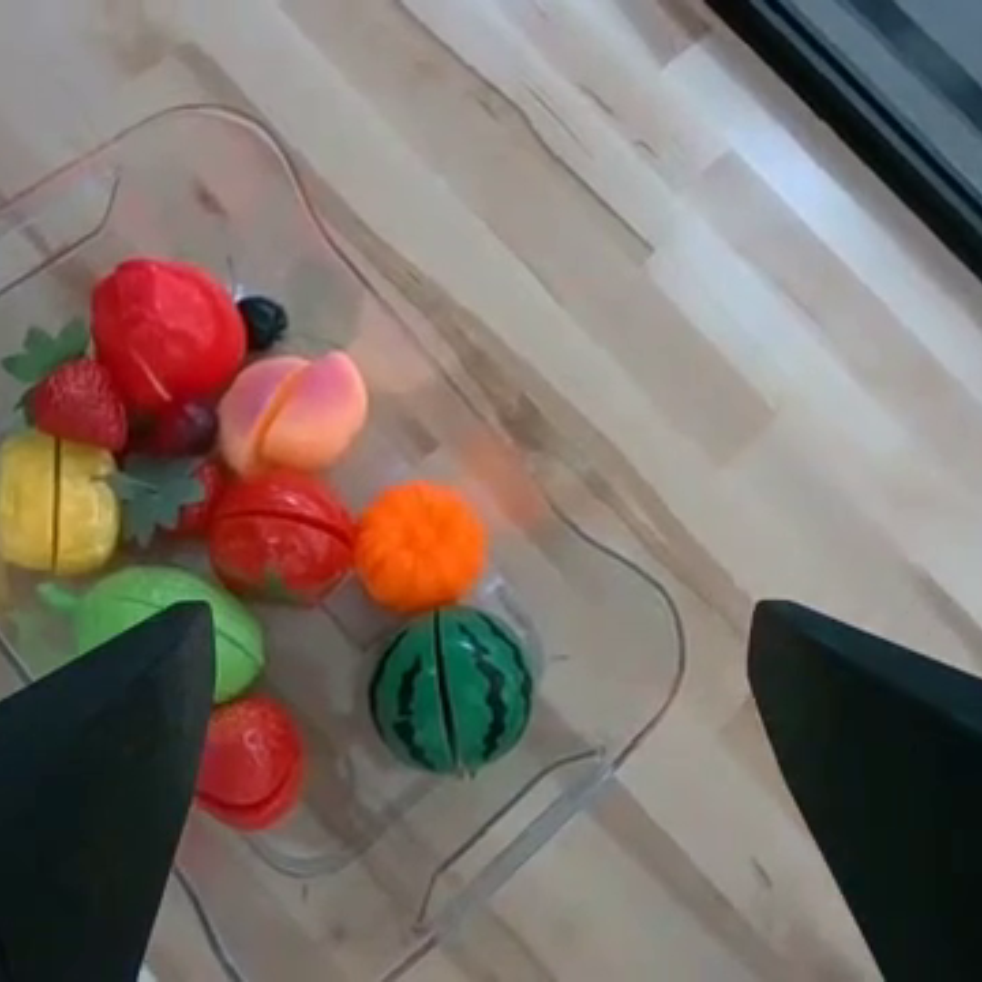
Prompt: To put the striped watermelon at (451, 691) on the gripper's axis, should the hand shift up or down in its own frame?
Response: down

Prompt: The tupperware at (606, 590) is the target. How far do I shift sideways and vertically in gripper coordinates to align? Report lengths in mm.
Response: right by 68 millimetres; down by 122 millimetres

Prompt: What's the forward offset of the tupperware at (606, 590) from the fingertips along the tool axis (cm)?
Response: around 25 centimetres

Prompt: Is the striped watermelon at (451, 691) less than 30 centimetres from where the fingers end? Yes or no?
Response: yes

